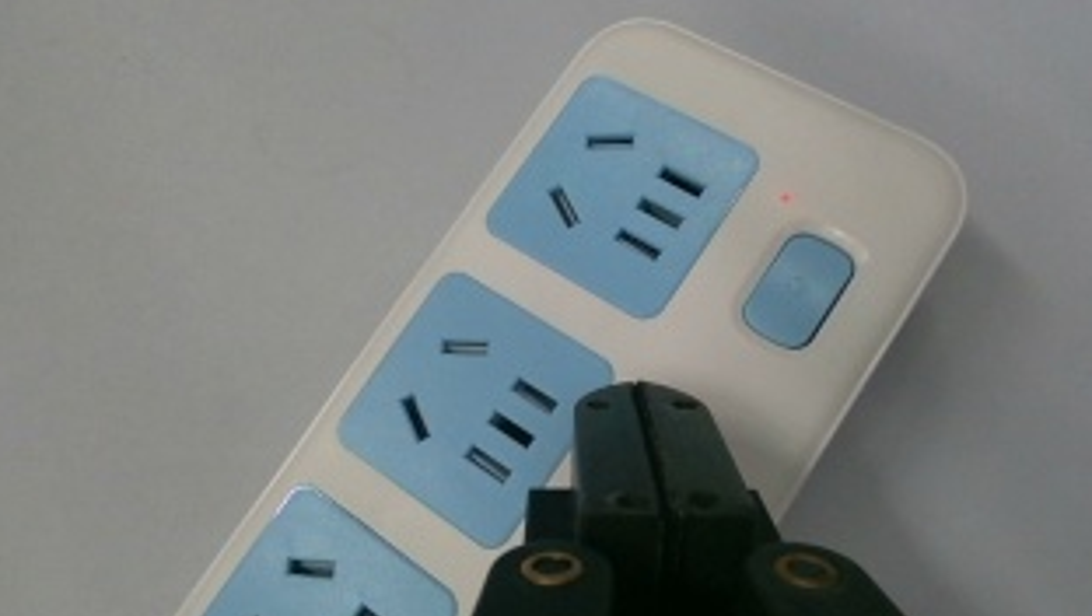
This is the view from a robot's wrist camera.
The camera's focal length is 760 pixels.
Need to know how long the blue switch is before moving on.
=> ~1.7cm.
The blue switch — how wide is it in reality?
=> ~1.0cm.
Estimate the camera's range to the strip.
=> ~11.7cm.
